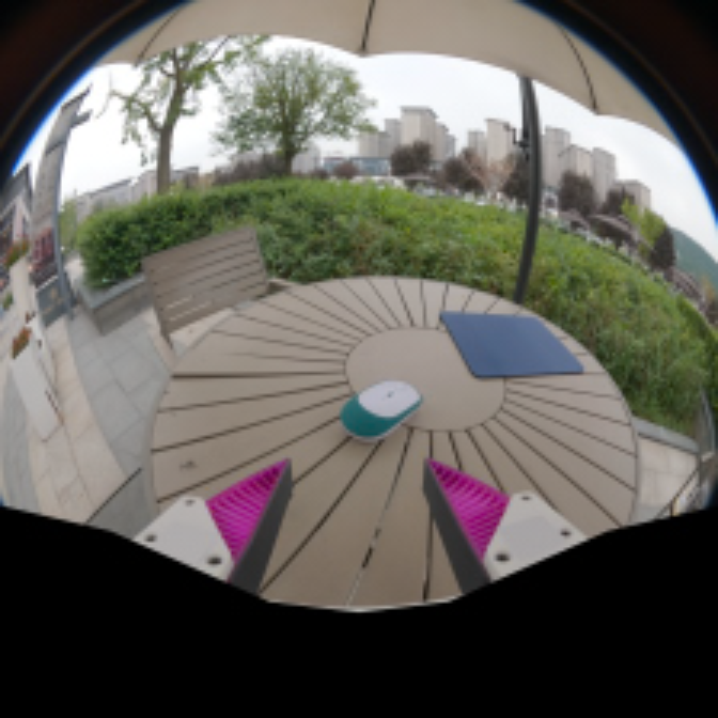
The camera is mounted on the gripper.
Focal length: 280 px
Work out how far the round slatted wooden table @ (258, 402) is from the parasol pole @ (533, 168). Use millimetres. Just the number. 1044
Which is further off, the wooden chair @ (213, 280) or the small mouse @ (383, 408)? wooden chair
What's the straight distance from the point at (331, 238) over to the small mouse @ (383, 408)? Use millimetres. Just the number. 2097
